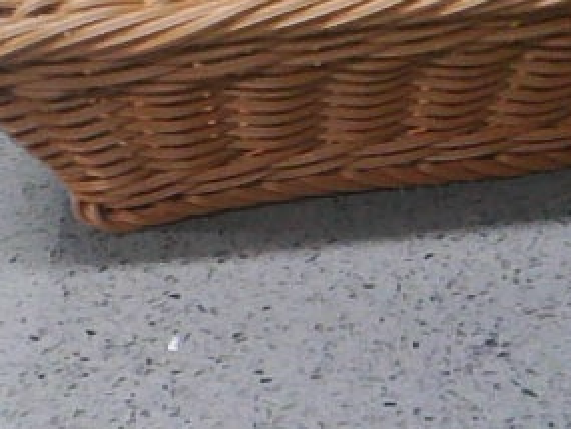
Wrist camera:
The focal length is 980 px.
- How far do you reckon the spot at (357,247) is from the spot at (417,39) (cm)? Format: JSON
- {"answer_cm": 5.7}
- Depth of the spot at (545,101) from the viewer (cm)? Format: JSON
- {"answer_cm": 23.4}
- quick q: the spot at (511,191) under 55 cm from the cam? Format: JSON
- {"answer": true}
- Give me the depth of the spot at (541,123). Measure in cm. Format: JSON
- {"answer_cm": 24.1}
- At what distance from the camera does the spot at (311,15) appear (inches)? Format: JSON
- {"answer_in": 7.8}
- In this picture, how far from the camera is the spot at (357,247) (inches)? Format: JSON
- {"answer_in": 9.6}
